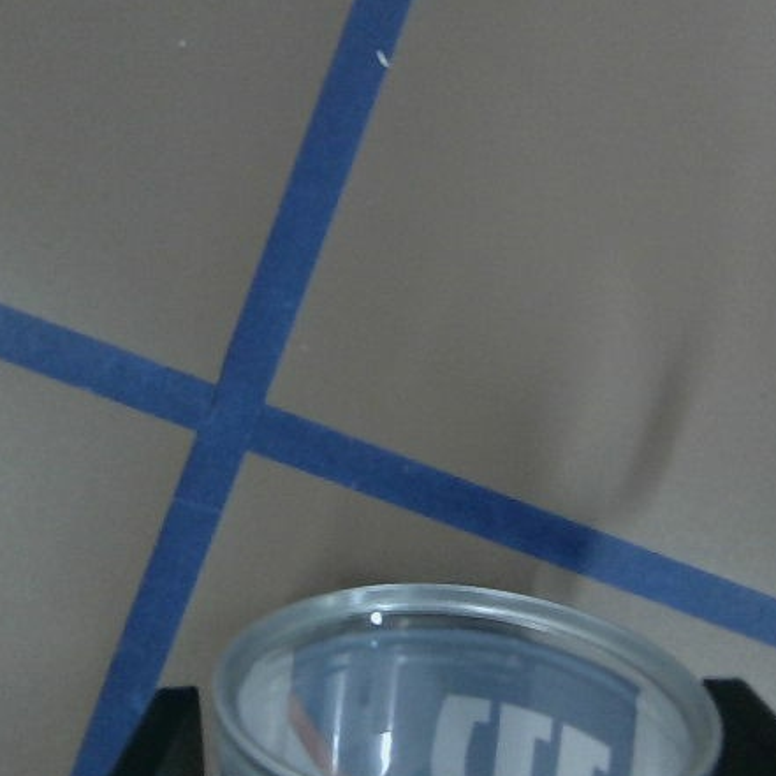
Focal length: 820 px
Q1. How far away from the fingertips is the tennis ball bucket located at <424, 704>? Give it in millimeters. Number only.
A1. 4

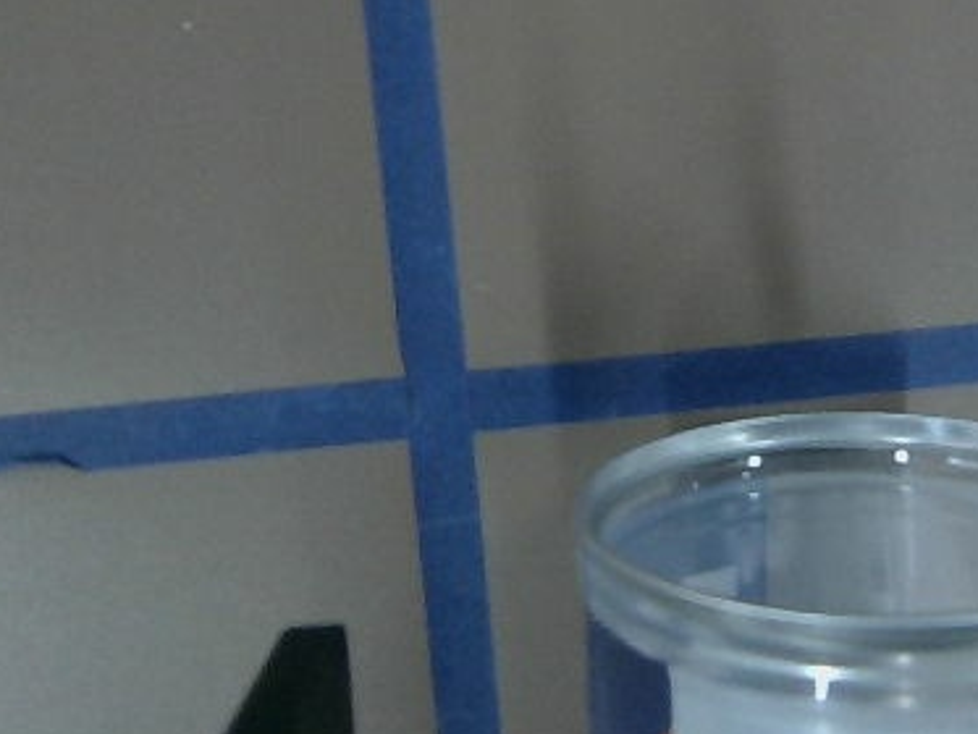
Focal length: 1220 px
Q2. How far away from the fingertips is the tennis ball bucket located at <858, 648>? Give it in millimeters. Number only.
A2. 24

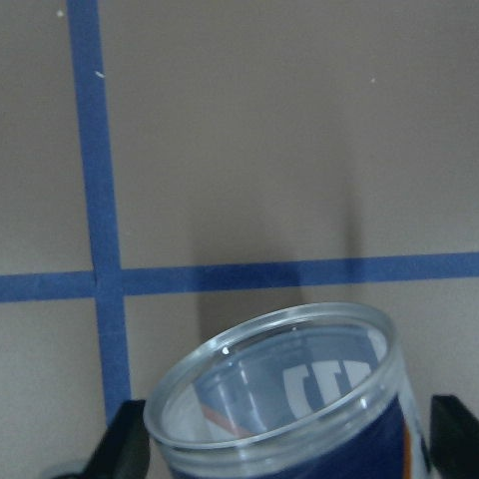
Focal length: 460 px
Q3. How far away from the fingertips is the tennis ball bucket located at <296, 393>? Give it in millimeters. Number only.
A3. 6

